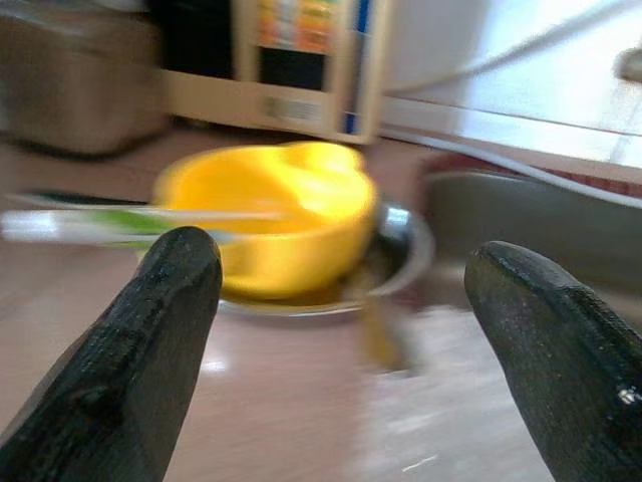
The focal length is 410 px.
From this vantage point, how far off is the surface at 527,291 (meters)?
0.078
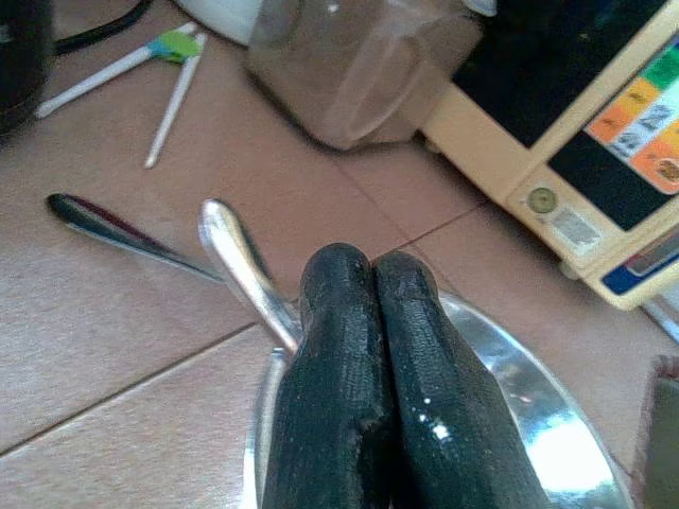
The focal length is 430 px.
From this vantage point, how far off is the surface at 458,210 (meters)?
0.334
